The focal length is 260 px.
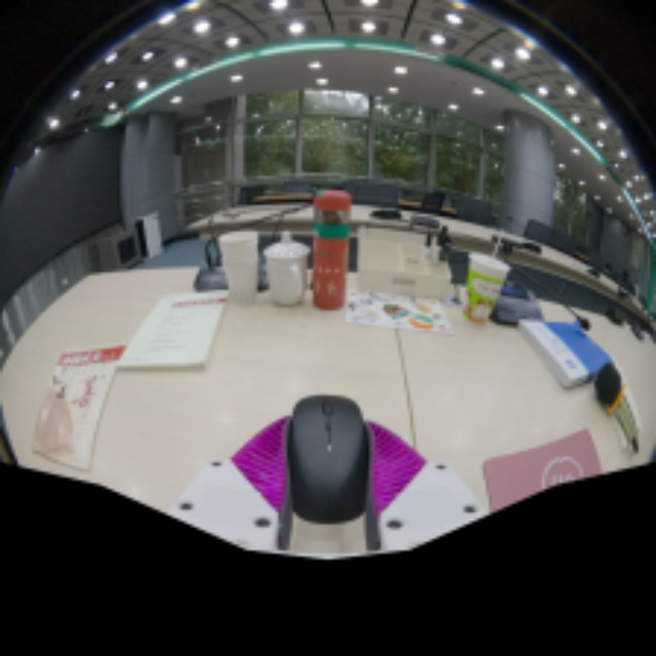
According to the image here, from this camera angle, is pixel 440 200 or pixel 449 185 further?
pixel 449 185

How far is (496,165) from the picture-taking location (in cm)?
388.7

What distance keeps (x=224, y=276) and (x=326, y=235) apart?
11.49 inches

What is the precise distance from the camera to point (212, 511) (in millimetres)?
63

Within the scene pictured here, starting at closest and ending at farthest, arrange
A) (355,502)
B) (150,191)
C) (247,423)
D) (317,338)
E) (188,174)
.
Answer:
(355,502) < (247,423) < (317,338) < (150,191) < (188,174)

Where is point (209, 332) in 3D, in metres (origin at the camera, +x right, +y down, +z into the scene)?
(-0.203, 0.009, 0.406)

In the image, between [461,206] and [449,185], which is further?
[449,185]

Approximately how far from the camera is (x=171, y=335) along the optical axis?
395 millimetres

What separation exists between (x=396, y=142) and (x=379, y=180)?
0.964 metres

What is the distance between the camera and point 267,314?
0.483m

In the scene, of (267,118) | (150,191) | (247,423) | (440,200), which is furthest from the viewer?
(267,118)

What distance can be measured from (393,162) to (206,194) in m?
3.919

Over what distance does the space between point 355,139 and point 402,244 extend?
4904 millimetres

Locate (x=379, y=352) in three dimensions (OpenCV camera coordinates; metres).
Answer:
(0.079, 0.040, 0.395)

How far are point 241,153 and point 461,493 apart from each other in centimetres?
570.2

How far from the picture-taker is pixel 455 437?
0.838 ft

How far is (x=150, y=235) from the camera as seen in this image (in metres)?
3.291

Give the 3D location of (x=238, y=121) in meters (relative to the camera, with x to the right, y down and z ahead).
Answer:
(-1.840, -4.213, 3.683)

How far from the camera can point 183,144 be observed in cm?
375.4

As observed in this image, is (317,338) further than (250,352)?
Yes

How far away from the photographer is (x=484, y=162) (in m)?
3.927

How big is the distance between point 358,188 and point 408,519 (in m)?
3.080

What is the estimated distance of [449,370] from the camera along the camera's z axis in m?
0.359
